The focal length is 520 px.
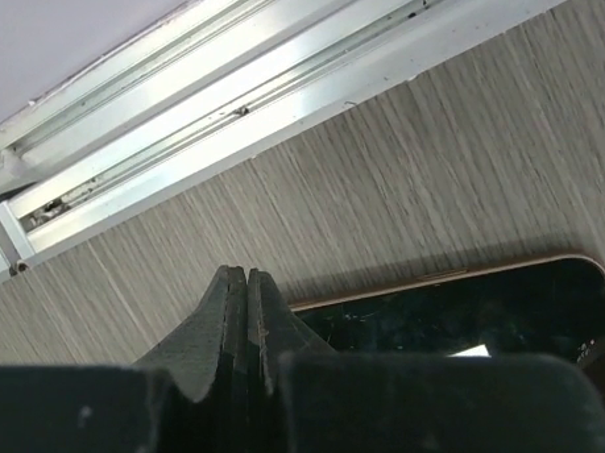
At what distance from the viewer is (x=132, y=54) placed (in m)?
0.231

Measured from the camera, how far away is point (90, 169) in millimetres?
229

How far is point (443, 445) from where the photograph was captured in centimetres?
3.2

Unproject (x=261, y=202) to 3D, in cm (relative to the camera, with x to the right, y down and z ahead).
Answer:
(-1.6, -0.9, 20.1)

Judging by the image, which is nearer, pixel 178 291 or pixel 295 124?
pixel 295 124

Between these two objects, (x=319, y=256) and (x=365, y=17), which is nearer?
(x=365, y=17)

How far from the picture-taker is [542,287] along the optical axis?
18.5cm

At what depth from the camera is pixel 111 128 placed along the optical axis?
24.5cm

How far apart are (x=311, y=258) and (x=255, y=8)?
0.102 m

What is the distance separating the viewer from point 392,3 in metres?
0.179

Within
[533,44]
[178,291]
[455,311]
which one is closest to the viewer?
[533,44]

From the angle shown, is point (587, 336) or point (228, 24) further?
point (228, 24)

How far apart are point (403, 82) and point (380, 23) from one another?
0.022 m

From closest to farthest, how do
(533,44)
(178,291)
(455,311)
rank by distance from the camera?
1. (533,44)
2. (455,311)
3. (178,291)

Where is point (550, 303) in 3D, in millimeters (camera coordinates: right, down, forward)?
(85, 26, 185)

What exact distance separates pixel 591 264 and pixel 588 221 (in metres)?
0.014

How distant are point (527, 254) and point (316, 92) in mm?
94

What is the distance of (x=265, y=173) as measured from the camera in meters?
0.198

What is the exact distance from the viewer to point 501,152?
0.181 m

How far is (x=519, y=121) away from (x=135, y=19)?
15.4 cm

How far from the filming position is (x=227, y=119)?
207mm

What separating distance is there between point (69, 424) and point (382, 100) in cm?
16.9

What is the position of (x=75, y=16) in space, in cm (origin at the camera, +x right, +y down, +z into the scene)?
(-8.4, -7.8, 18.2)
